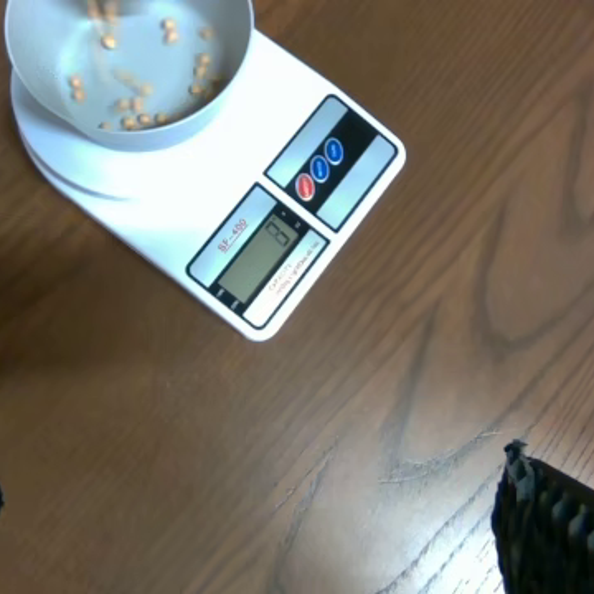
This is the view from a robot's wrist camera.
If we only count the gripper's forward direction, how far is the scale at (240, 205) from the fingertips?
0.230 m
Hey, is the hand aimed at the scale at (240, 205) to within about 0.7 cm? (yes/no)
no
